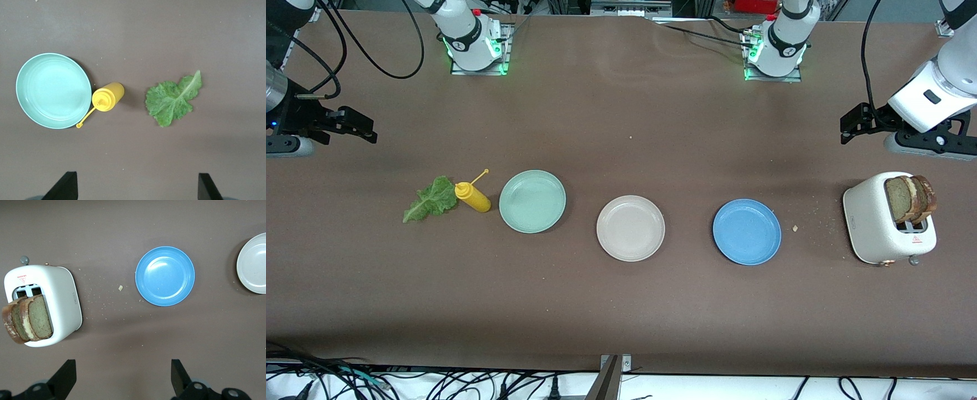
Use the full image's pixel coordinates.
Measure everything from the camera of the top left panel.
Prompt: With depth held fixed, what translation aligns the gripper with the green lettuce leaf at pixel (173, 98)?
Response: Shift it 66 millimeters right and 28 millimeters up.

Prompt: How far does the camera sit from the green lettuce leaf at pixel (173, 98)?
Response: Estimated at 534 millimeters.

